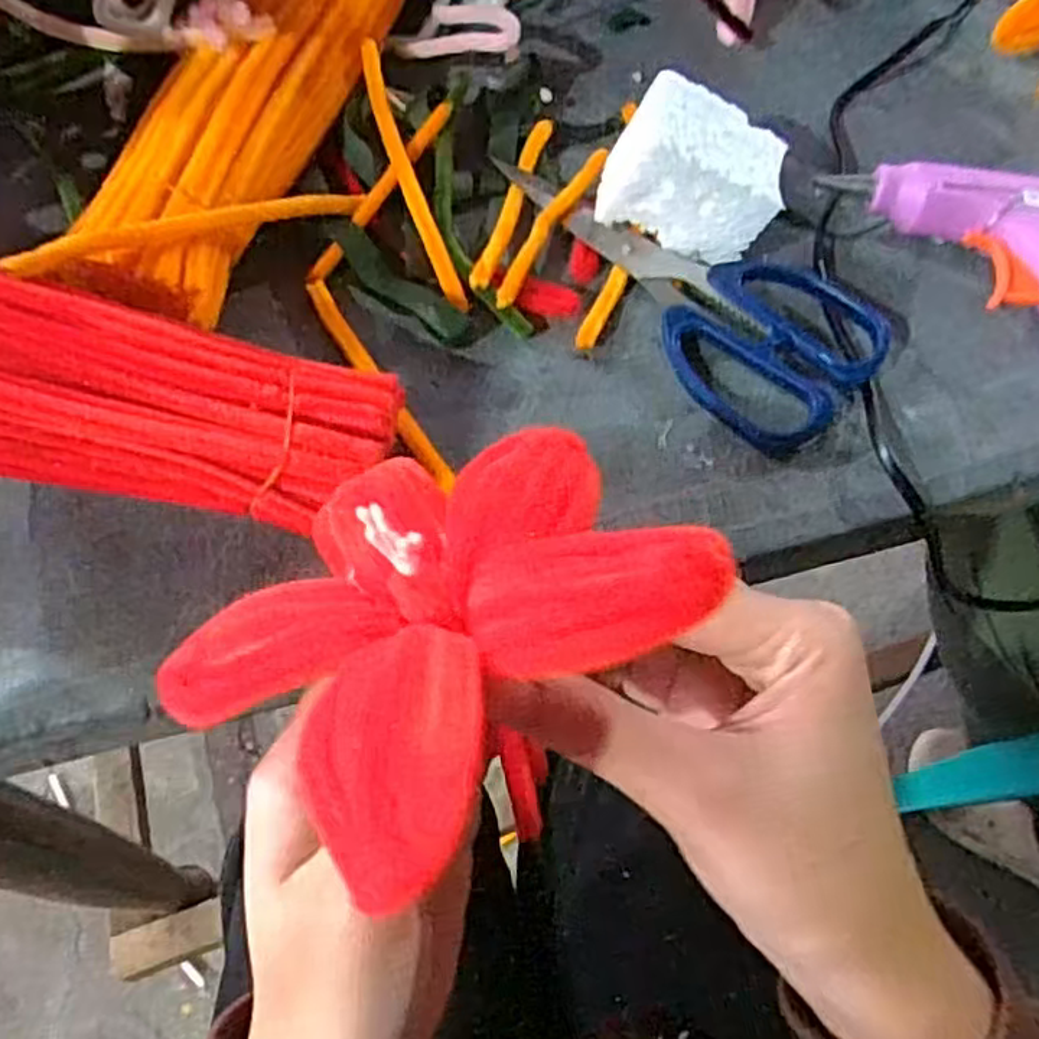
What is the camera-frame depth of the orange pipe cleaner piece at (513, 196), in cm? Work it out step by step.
Opposite edges: (548, 119), (476, 291)
Physical span across the line of sight: about 7.8 cm
Span in pixels = sqrt((548 - 476)^2 + (291 - 119)^2) = 186 px
Focal length: about 880 px
Distance = focal length * physical span / span in pixels = 880 * 7.8 / 186 = 36.9 cm
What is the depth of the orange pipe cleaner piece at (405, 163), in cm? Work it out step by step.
Opposite edges: (363, 43), (456, 307)
Physical span across the line of sight: about 11.7 cm
Span in pixels = sqrt((456 - 363)^2 + (307 - 43)^2) = 280 px
Distance = focal length * physical span / span in pixels = 880 * 11.7 / 280 = 36.8 cm
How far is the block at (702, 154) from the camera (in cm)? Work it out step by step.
Opposite edges: (619, 134), (779, 214)
Physical span across the line of sight: about 7.0 cm
Span in pixels = sqrt((779 - 619)^2 + (214 - 134)^2) = 179 px
Distance = focal length * physical span / span in pixels = 880 * 7.0 / 179 = 34.4 cm
